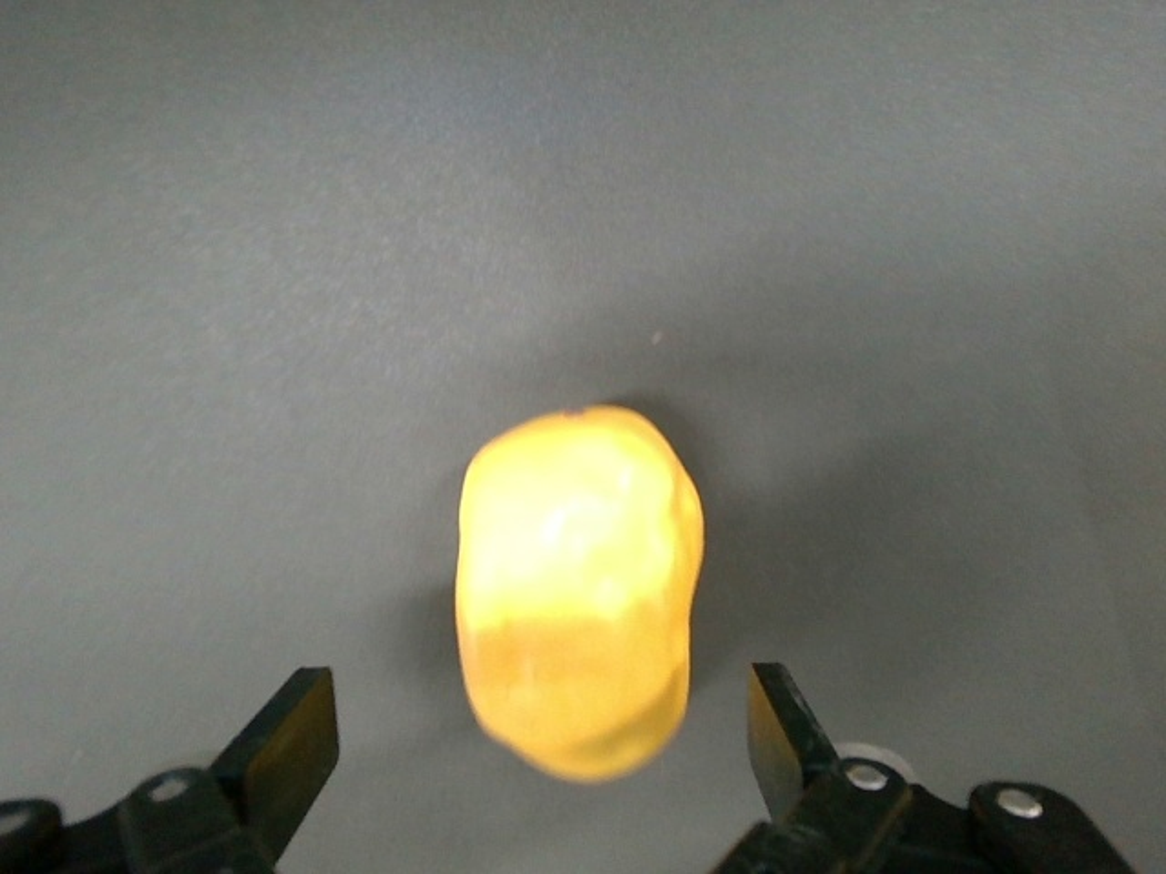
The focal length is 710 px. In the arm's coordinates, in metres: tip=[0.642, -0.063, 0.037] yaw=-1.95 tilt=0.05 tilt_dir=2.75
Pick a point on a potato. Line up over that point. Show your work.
Potato: pixel (580, 590)
Going straight down, the gripper lands at: (544, 711)
Gap right in the image ≈ 0.009 m
Gap up in the image ≈ 0.031 m
Image right, in the arm's axes = (cos(yaw), sin(yaw)) = (cos(-1.95), sin(-1.95)) = (-0.370, -0.929)
Image up, in the arm's axes = (-sin(yaw), cos(yaw)) = (0.929, -0.370)
Move = gap right × image right + gap up × image up = 0.009 × (-0.370, -0.929) + 0.031 × (0.929, -0.370) = (0.025, -0.020) m
Goal = tip + move = (0.642, -0.063) + (0.025, -0.020) = (0.667, -0.083) m
Length of the move = √(0.025² + (-0.020)²) = 0.032 m
Already lined up (within 0.02 m)? 0.032 ≥ 0.02, so no
